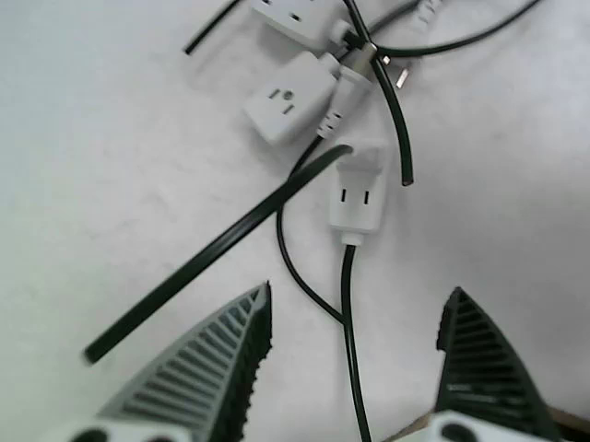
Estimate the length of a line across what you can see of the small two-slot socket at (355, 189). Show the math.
Actual size ≈ 3.0 cm
Endpoints: (330, 189), (384, 189)
Size in the image = 384 − 330 = 54 px
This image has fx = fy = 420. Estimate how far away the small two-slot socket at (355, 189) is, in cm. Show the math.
Depth = focal length × actual size / size in the image = 420 × 3.0 / 54 = 23.3 cm
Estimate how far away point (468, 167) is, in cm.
21.9
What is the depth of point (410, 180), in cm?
18.1
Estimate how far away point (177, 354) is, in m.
0.095
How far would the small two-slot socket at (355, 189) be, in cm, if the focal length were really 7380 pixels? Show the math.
Depth = focal length × actual size / size in the image = 7380 × 3.0 / 54 = 410.0 cm
